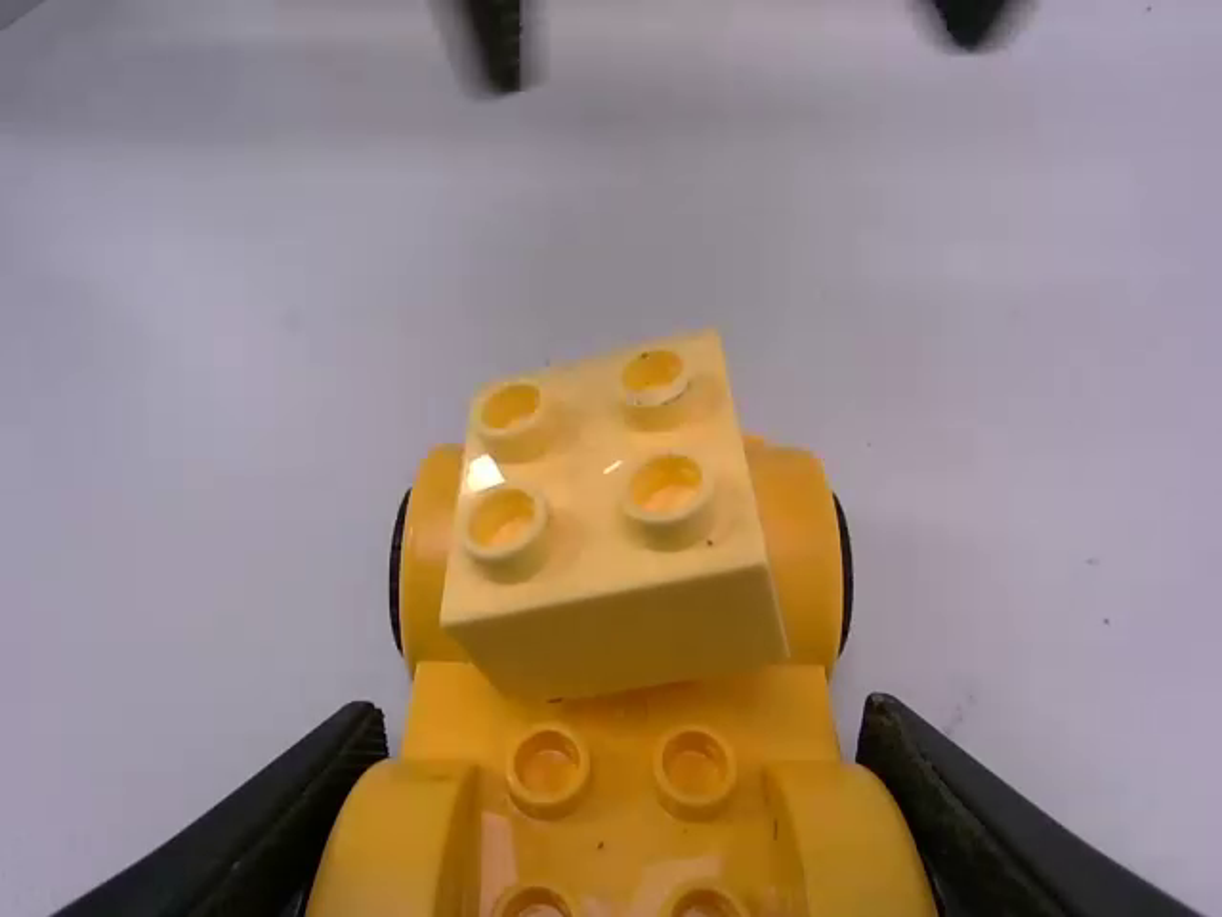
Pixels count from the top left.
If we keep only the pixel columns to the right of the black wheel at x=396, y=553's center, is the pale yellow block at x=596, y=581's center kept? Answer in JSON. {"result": "yes"}
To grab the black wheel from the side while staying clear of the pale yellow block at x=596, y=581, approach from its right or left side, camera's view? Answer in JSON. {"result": "left"}
